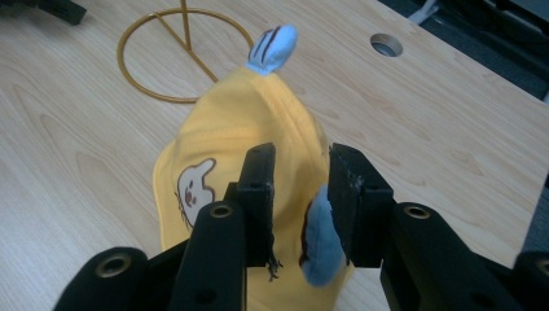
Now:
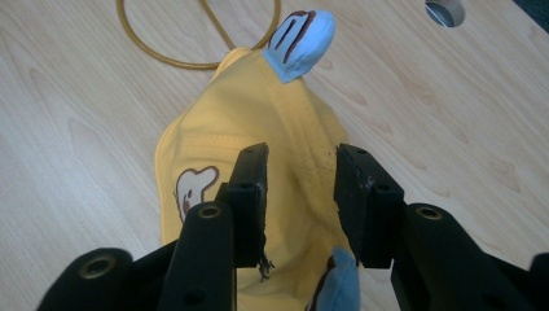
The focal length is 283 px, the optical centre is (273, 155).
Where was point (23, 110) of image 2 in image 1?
[33, 149]
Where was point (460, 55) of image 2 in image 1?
[406, 75]
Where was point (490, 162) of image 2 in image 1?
[452, 154]
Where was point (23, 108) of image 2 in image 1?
[33, 147]
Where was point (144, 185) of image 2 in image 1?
[149, 203]
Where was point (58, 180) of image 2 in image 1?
[66, 207]
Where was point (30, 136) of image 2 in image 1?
[39, 170]
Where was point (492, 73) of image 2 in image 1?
[435, 86]
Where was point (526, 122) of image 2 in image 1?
[471, 120]
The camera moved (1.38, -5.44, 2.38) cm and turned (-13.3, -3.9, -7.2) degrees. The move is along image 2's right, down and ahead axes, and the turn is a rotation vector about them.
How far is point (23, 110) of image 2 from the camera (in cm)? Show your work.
In image 1: (33, 149)
Lens distortion: small
With the camera's turn undone = (33, 149) rotated by (13.3, 3.9, 7.2) degrees = (62, 55)
Shift in y = 55 - 110 = -55 px
Pixels from centre = 55 - 155 = -100 px
Depth = (focal length * move down - pixels from centre * move ahead) / shift = (283 * (-5.44) - (-100) * 2.38) / (-55) = (-1539.52 - (-238)) / (-55) = -1301.52 / (-55) = 23.7 cm
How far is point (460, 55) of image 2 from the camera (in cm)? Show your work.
In image 1: (406, 75)
Lens distortion: small
With the camera's turn undone = (406, 75) rotated by (13.3, 3.9, 7.2) degrees = (459, 15)
Shift in y = 15 - 55 = -40 px
Pixels from centre = 15 - 155 = -140 px
Depth = (focal length * move down - pixels from centre * move ahead) / shift = (283 * (-5.44) - (-140) * 2.38) / (-40) = (-1539.52 - (-333.2)) / (-40) = -1206.32 / (-40) = 30.2 cm
